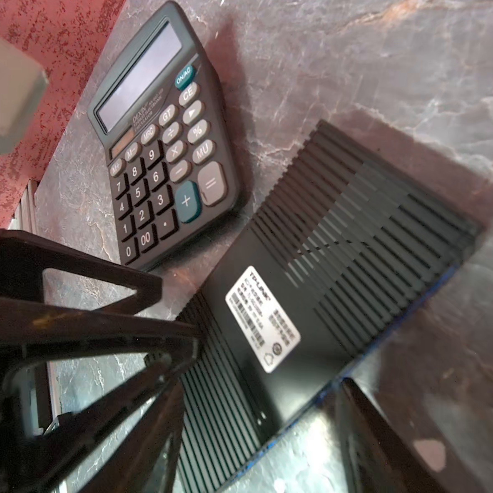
**Question:** Making a collage where they overlap and the real depth order is kept, which of the switch or the calculator goes in front?
a: the switch
b: the calculator
**Answer:** a

**Question:** Spin the picture half a turn in its own plane. Which side of the switch is the calculator on then, right or left?
a: left
b: right
**Answer:** b

**Question:** To place a cup beside the calculator on the side away from the switch, should it go right or left of the calculator in the image?
a: right
b: left
**Answer:** b

